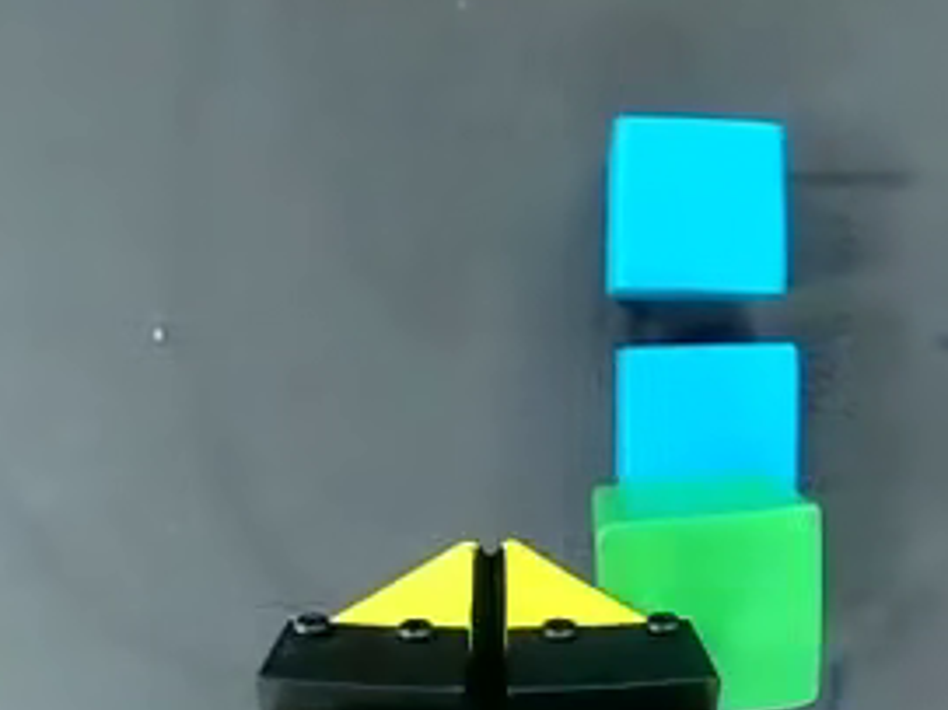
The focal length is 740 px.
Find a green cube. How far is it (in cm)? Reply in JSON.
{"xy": [722, 554], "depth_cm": 8.8}
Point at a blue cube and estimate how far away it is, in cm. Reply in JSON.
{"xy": [697, 183], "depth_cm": 12.3}
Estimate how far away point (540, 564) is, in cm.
9.5
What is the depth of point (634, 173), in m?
0.124
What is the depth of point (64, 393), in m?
0.161
